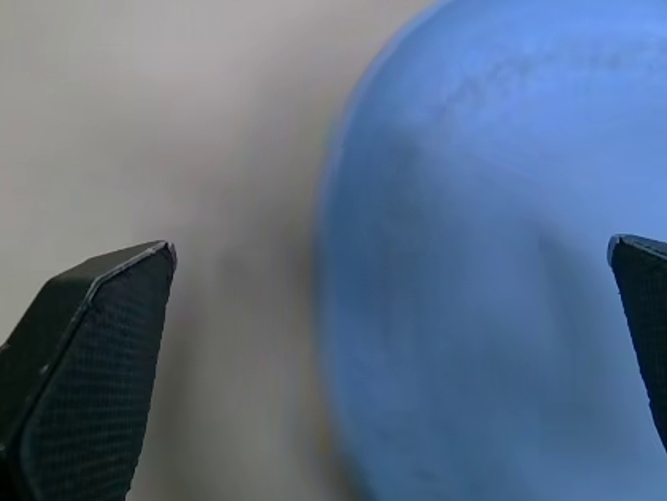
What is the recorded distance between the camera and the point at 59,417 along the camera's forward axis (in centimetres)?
6.4

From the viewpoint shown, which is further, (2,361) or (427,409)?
(427,409)

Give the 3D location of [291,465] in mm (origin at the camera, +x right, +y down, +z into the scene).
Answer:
(-7, 37, 112)

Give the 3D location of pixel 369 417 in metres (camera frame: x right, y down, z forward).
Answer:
(0.007, 0.030, 0.114)

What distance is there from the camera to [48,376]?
0.063m

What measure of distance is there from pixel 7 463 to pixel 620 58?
0.175 meters

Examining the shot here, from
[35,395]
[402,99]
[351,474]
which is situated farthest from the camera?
[402,99]

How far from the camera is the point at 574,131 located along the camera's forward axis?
0.536 feet

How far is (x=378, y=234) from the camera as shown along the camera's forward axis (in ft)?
0.437

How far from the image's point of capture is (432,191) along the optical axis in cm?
14.3

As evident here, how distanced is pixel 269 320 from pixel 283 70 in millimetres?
70

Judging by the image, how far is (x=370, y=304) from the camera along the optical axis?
12.6cm

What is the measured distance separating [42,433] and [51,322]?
13mm

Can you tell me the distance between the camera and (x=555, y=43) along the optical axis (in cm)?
16.5

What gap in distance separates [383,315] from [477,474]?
0.034 metres

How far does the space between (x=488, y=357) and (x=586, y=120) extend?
0.250 ft

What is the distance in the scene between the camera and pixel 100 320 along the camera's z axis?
7.3cm

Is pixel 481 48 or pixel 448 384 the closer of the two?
pixel 448 384

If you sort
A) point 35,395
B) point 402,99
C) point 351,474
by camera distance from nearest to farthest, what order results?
point 35,395, point 351,474, point 402,99

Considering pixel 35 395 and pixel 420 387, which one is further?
pixel 420 387

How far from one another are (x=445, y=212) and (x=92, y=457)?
3.70 inches

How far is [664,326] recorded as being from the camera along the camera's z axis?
8.8cm

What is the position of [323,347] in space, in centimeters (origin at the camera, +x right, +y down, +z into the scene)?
(-0.2, 1.9, 12.4)
